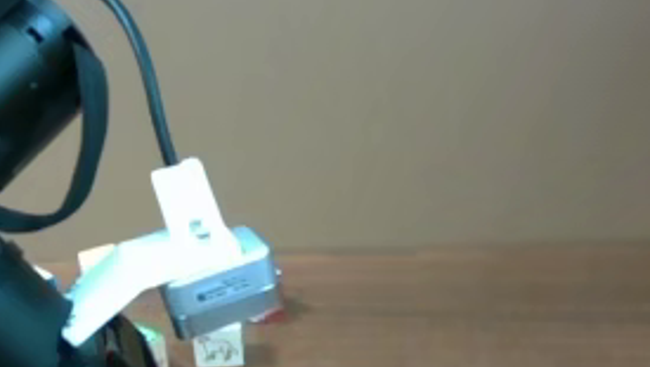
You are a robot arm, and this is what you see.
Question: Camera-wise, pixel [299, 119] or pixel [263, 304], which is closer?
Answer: pixel [263, 304]

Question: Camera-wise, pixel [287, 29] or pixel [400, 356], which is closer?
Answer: pixel [400, 356]

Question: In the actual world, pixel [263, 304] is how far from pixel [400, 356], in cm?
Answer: 22.5 cm

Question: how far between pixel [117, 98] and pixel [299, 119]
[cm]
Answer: 14.6 cm

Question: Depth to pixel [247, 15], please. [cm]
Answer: 58.8 cm

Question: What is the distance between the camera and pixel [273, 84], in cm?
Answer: 60.6 cm

